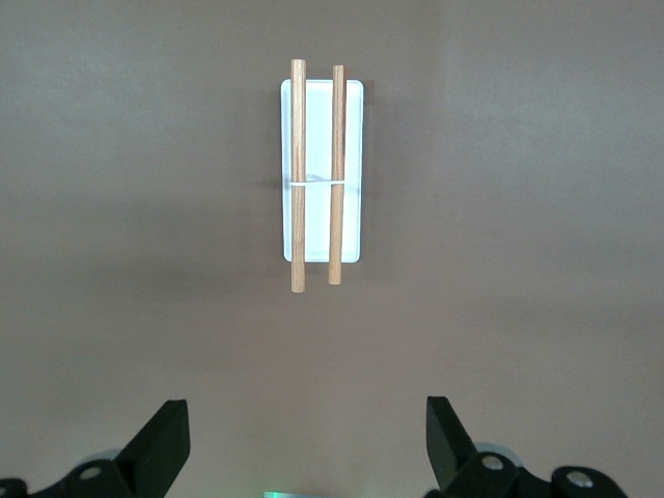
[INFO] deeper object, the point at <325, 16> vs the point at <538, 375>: The point at <538, 375>
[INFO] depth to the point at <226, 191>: 55 cm
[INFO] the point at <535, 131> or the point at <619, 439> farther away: The point at <619, 439>
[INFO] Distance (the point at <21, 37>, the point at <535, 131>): 67 cm
